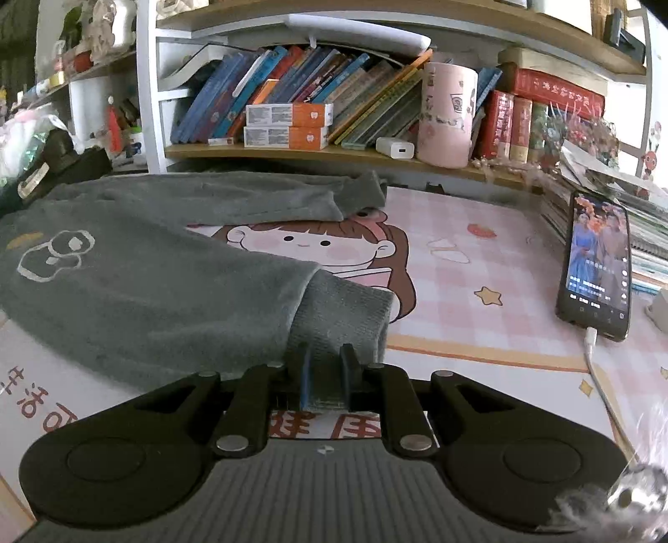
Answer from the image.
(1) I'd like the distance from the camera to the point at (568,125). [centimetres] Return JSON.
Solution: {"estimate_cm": 35}
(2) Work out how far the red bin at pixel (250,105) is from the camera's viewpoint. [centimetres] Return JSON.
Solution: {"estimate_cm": null}
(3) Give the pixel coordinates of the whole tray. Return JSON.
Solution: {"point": null}
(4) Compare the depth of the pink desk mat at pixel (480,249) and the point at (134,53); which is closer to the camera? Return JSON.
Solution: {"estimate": "pink desk mat at pixel (480,249)"}
